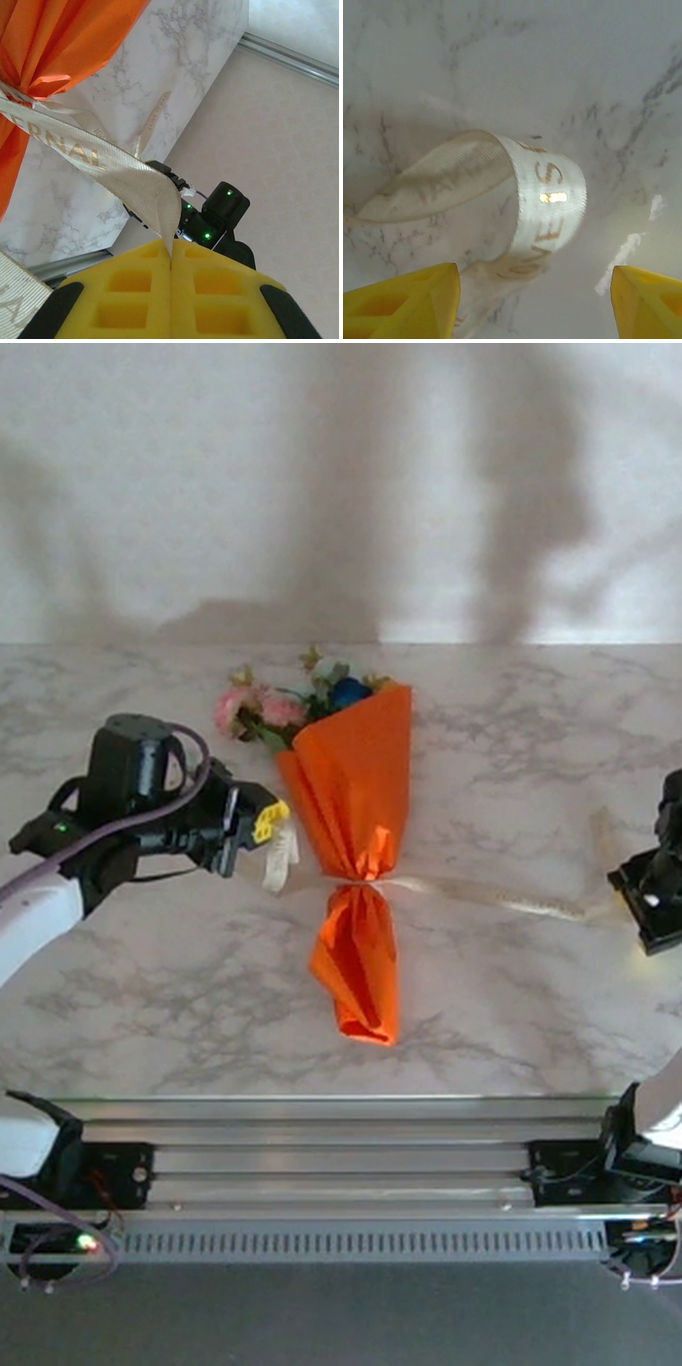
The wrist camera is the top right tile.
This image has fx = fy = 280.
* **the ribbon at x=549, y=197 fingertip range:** 3 cm.
